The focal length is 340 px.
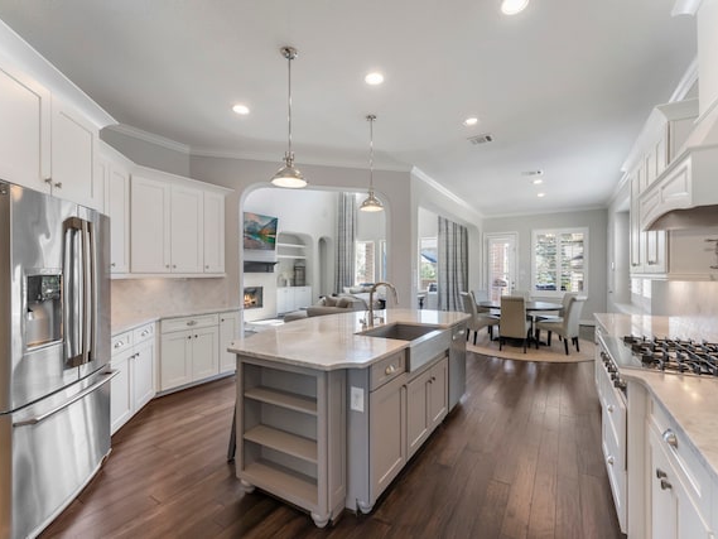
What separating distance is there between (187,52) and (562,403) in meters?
4.58

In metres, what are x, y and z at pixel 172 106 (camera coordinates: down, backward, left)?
(-1.55, -3.25, 1.77)

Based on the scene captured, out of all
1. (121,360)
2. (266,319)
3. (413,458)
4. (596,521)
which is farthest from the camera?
(266,319)

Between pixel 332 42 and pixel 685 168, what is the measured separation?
2.13m

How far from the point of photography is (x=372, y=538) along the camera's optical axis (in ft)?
5.71

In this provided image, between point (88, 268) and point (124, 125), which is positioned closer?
point (88, 268)

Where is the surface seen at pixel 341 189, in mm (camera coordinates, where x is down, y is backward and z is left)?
(-1139, -4850, 245)

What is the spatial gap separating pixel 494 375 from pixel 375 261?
679cm

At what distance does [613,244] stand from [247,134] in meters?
7.03

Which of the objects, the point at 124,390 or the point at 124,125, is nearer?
the point at 124,390

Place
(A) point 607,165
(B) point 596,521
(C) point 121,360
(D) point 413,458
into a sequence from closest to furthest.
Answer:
1. (B) point 596,521
2. (D) point 413,458
3. (C) point 121,360
4. (A) point 607,165

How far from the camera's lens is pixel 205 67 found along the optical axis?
2619 mm

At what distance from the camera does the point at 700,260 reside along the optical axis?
1.97 metres

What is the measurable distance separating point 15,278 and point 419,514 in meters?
2.39

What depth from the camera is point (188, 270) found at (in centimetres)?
392

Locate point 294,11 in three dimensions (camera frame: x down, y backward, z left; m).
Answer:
(-1.55, -2.04, 0.38)

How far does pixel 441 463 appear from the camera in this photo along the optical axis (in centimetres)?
242

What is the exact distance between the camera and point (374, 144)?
411 cm

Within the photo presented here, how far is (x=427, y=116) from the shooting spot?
340 centimetres

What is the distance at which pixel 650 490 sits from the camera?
4.71ft

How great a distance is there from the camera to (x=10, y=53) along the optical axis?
1764 mm

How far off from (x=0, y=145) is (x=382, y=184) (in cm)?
388
